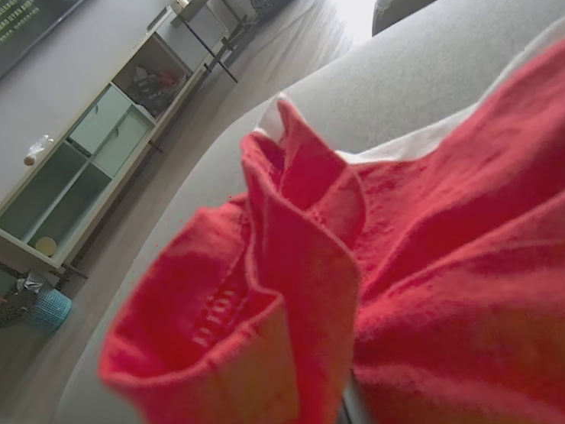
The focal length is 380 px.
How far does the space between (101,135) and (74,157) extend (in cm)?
17.6

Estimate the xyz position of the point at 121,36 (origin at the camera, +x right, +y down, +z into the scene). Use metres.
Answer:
(-0.961, -1.044, 2.250)

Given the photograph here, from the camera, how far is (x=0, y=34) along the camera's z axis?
1828mm

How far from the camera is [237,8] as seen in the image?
2.451m

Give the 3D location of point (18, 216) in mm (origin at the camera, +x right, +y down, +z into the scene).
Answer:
(-1302, 23, 1825)

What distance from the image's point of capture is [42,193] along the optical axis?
189.4 cm

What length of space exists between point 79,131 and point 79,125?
27 millimetres

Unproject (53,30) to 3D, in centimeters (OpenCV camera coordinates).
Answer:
(-124.3, -98.4, 203.8)

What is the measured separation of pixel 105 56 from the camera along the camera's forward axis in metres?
2.185

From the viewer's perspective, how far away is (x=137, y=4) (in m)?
2.326

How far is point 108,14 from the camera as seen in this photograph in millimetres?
2217

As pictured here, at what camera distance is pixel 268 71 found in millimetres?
1800

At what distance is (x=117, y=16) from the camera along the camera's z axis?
88.46 inches

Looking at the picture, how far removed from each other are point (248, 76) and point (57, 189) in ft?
3.765

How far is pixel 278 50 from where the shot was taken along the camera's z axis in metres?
1.886

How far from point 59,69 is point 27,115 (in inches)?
12.34
